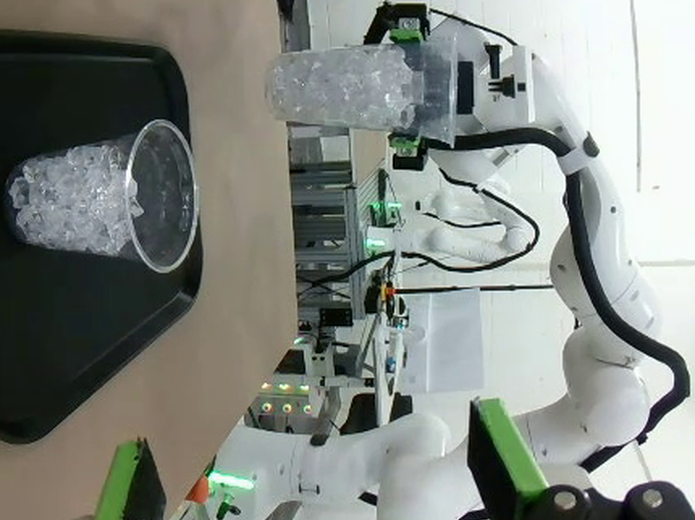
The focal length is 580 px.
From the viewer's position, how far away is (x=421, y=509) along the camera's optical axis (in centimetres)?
79.4

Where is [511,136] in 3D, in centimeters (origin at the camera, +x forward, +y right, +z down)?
(58.1, 17.1, -12.8)

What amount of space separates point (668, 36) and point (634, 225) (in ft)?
4.072

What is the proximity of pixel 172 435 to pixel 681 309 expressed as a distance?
3794 mm

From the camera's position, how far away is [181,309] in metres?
0.563

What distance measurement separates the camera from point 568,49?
3.316 meters

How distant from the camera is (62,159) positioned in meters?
0.328

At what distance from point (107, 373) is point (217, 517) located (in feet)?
1.848

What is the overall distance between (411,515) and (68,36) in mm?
751

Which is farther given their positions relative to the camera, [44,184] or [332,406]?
[332,406]

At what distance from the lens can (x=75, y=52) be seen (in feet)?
1.285

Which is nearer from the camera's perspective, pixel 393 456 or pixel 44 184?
pixel 44 184

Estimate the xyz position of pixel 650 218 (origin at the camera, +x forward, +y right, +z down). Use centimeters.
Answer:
(342.8, 196.4, -26.9)

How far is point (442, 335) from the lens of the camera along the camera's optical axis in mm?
2630

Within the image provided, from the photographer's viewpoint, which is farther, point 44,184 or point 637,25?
point 637,25

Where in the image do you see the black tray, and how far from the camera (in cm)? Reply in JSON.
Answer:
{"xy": [10, 349], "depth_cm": 34.1}

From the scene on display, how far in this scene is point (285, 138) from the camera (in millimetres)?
939

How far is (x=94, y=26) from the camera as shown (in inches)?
16.37
